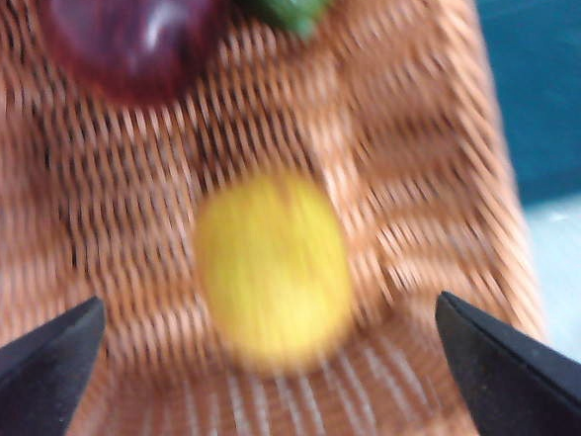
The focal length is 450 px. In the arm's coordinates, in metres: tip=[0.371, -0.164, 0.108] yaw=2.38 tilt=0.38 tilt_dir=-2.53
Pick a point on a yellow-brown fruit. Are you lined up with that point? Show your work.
Yellow-brown fruit: at (274, 269)
Where the gripper would land: (268, 287)
Offset right in the image ≈ 0.002 m
Offset up in the image ≈ 0.006 m
Image right, in the arm's axes = (cos(yaw), sin(yaw)) = (cos(2.38), sin(2.38)) = (-0.724, 0.690)
Image up, in the arm's axes = (-sin(yaw), cos(yaw)) = (-0.690, -0.724)
Move = offset right × image right + offset up × image up = 0.002 × (-0.724, 0.690) + 0.006 × (-0.690, -0.724) = (-0.006, -0.003) m
Goal = tip + move = (0.371, -0.164) + (-0.006, -0.003) = (0.365, -0.167) m
Distance to move = √((-0.006)² + (-0.003)²) = 0.007 m
Lined up (within 0.02 m)? 0.007 < 0.02, so yes
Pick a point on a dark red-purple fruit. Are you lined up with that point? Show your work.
Dark red-purple fruit: at (131, 26)
Where the gripper would land: (268, 287)
Offset right in the image ≈ -0.043 m
Offset up in the image ≈ 0.082 m
Image right, in the arm's axes = (cos(yaw), sin(yaw)) = (cos(2.38), sin(2.38)) = (-0.724, 0.690)
Image up, in the arm's axes = (-sin(yaw), cos(yaw)) = (-0.690, -0.724)
Move = offset right × image right + offset up × image up = -0.043 × (-0.724, 0.690) + 0.082 × (-0.690, -0.724) = (-0.025, -0.089) m
Goal = tip + move = (0.371, -0.164) + (-0.025, -0.089) = (0.346, -0.253) m
Distance to move = √((-0.025)² + (-0.089)²) = 0.092 m
Lined up (within 0.02 m)? 0.092 ≥ 0.02, so no
